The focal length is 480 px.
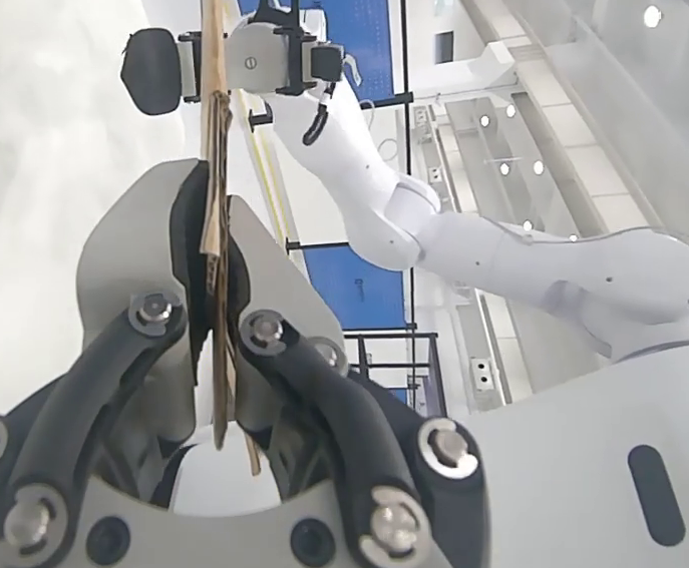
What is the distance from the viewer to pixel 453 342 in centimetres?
602.9

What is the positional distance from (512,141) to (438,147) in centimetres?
82.0

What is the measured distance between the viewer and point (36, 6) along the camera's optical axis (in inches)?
12.69

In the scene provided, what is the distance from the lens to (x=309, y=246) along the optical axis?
4671 millimetres

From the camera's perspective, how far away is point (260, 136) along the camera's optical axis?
3.782 m

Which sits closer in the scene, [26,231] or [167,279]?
[167,279]

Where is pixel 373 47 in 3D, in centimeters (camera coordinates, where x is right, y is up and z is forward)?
(22.3, 156.1, 313.9)

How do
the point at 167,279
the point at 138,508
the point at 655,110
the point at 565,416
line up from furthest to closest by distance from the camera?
1. the point at 655,110
2. the point at 565,416
3. the point at 167,279
4. the point at 138,508

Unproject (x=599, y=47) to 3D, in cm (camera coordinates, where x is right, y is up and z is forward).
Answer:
(254.6, 235.6, 512.5)

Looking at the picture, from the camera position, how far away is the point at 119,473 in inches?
3.02

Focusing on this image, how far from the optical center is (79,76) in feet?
1.289

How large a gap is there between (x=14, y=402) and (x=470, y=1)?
718.4 centimetres

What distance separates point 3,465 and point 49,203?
0.358 m

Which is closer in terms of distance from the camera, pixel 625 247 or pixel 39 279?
pixel 39 279

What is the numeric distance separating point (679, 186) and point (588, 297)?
497.9 centimetres

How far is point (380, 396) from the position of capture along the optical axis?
0.090 m

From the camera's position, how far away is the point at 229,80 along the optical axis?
1.106 feet

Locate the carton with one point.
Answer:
[214, 137]
